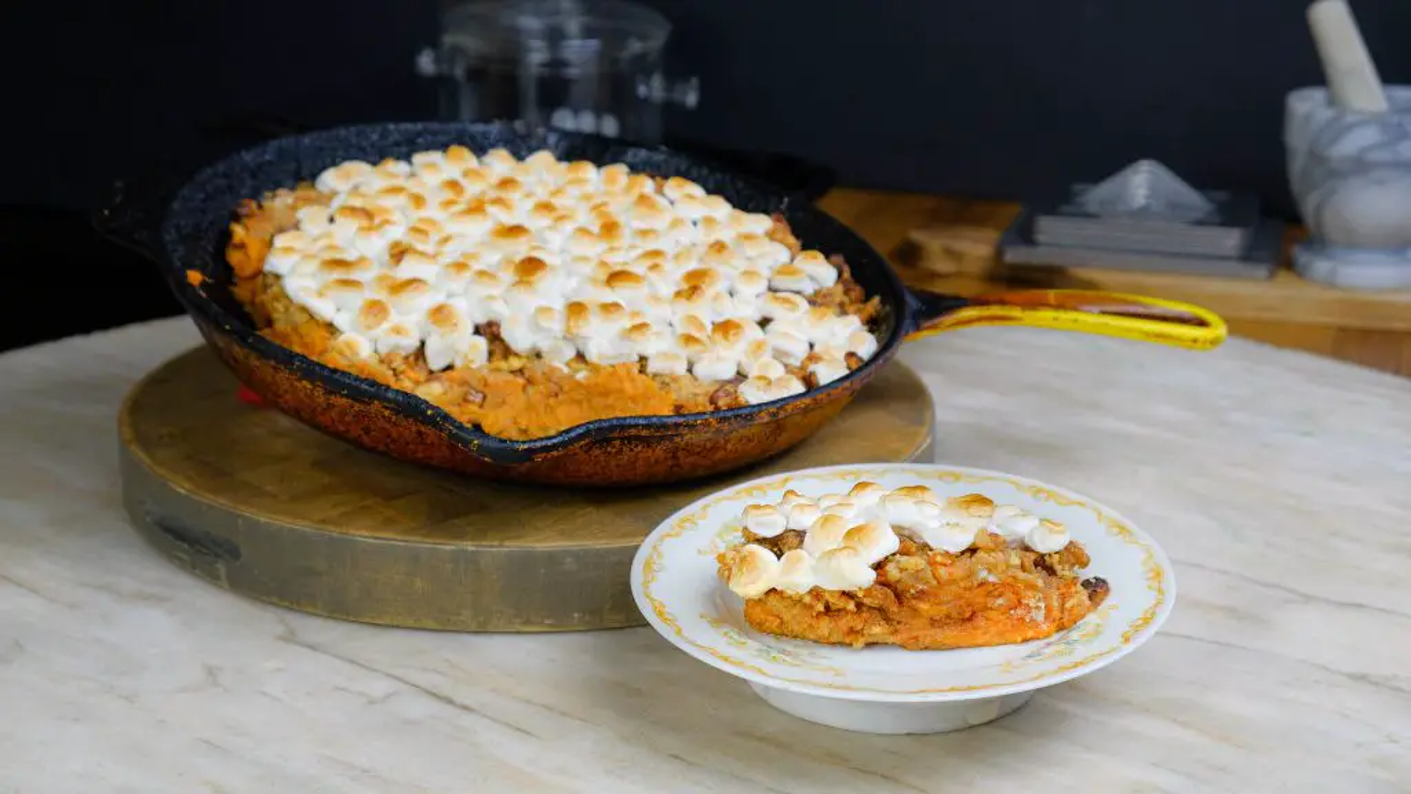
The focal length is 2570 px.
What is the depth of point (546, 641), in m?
1.054
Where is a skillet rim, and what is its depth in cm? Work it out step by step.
Location: (443, 415)
Opposite edges: (160, 263), (904, 331)
Apparent size = sqrt((904 - 160)**2 + (331 - 263)**2) = 747 px
Actual size ~ 31.0 cm
Depth = focal length * actual size / apparent size = 2570 * 31.0 / 747 = 106.7 cm
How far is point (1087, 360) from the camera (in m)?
1.398
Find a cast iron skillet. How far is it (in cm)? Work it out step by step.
Location: (582, 445)
Opposite edges: (99, 225), (1217, 343)
Apparent size = sqrt((1217 - 99)**2 + (343 - 225)**2) = 1124 px
Actual size ~ 49.7 cm
Depth = focal length * actual size / apparent size = 2570 * 49.7 / 1124 = 113.6 cm
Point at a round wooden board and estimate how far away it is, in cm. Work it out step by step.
Location: (418, 517)
Opposite edges: (124, 501), (926, 455)
Apparent size = sqrt((926 - 124)**2 + (501 - 455)**2) = 803 px
Actual size ~ 34.1 cm
Depth = focal length * actual size / apparent size = 2570 * 34.1 / 803 = 109.1 cm
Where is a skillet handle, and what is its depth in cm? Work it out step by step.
Location: (1071, 316)
Opposite edges: (910, 306), (1224, 324)
Apparent size = sqrt((1224 - 910)**2 + (324 - 306)**2) = 315 px
Actual size ~ 14.2 cm
Depth = focal length * actual size / apparent size = 2570 * 14.2 / 315 = 115.9 cm
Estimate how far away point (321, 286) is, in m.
1.162
